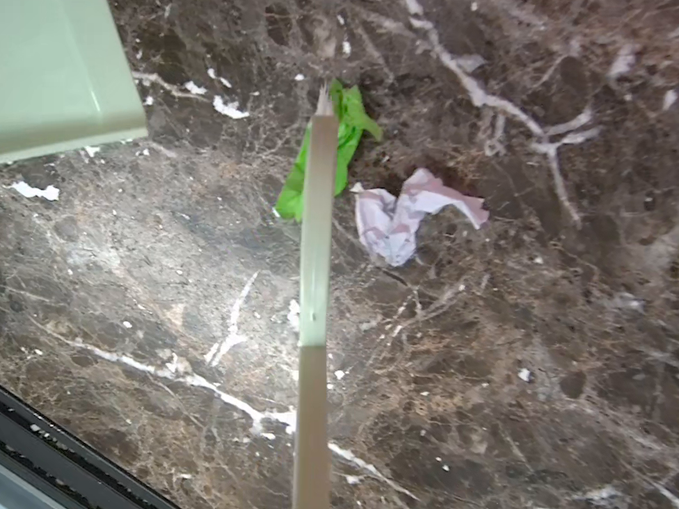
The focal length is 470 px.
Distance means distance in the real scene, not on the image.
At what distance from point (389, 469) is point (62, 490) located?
0.830ft

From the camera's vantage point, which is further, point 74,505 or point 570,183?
point 74,505

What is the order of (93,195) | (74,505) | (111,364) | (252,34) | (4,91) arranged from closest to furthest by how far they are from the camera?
(4,91), (252,34), (93,195), (111,364), (74,505)

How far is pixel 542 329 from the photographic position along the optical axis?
29.0cm

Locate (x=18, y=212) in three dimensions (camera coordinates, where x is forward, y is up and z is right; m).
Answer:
(0.291, 0.025, -0.208)

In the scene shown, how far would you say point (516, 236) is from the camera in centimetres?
28.0

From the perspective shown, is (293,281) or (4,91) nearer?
(4,91)

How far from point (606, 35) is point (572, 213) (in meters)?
0.08

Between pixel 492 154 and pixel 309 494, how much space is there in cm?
22.7

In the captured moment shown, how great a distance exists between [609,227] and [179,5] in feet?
0.87

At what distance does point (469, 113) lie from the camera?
0.881ft

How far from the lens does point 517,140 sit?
27.0 cm

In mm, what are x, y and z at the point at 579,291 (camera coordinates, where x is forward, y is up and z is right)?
(284, -22, 138)

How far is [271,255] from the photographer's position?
11.38 inches

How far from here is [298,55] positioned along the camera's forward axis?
0.875 ft

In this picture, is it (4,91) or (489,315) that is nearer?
(4,91)

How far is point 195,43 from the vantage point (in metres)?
0.27

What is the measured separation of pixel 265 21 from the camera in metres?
0.26

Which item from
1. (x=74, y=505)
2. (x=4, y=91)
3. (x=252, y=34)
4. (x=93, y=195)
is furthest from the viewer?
(x=74, y=505)

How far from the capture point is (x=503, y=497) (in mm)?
314

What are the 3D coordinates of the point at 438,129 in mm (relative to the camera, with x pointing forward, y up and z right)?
(271, 63, 53)

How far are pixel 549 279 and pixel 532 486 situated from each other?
0.13 metres

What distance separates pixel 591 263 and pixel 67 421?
0.36 metres
